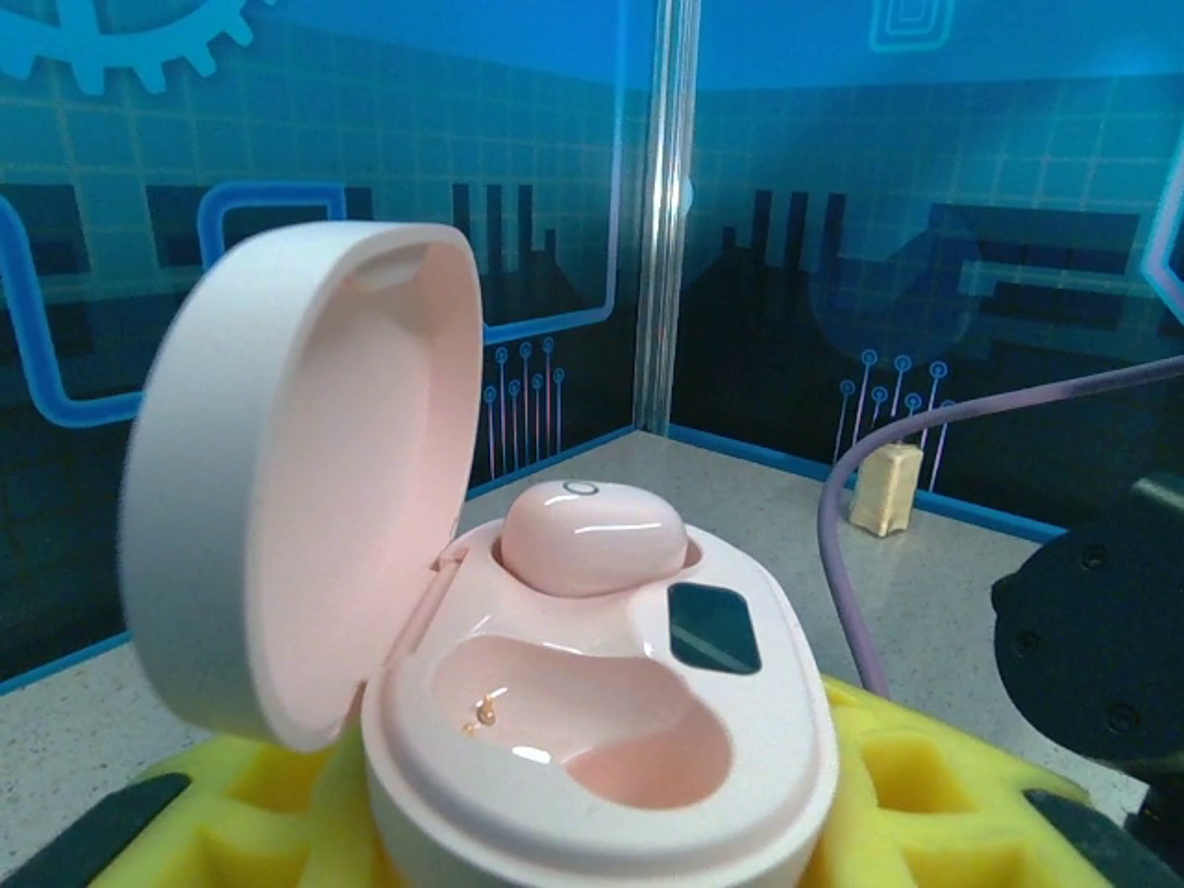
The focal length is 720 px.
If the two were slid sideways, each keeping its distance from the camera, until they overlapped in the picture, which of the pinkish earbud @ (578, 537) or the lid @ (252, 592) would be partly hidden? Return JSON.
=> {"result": "the pinkish earbud"}
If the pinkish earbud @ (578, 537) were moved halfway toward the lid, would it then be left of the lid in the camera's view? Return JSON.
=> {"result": "no"}
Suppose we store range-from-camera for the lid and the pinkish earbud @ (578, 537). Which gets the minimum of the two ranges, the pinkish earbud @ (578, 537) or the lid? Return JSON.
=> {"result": "the lid"}
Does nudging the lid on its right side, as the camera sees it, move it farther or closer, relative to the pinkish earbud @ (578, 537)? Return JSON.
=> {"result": "farther"}
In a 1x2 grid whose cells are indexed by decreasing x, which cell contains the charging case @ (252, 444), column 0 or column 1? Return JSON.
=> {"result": "column 1"}
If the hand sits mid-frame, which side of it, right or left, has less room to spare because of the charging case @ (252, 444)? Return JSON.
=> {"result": "left"}
